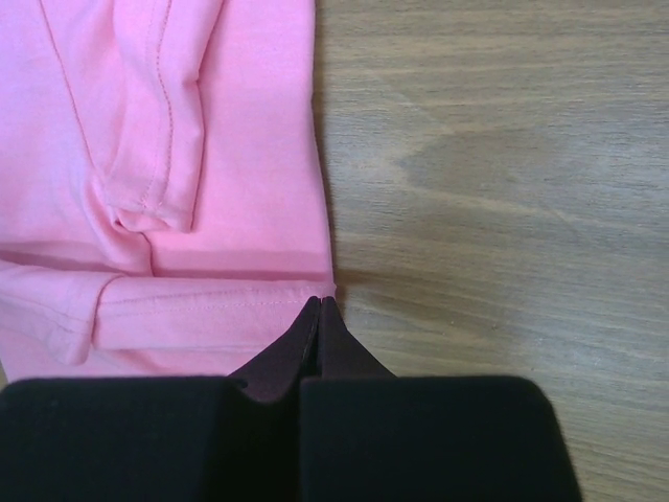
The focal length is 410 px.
If you want to line up with the pink cloth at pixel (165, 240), is it a left or a right move?
left

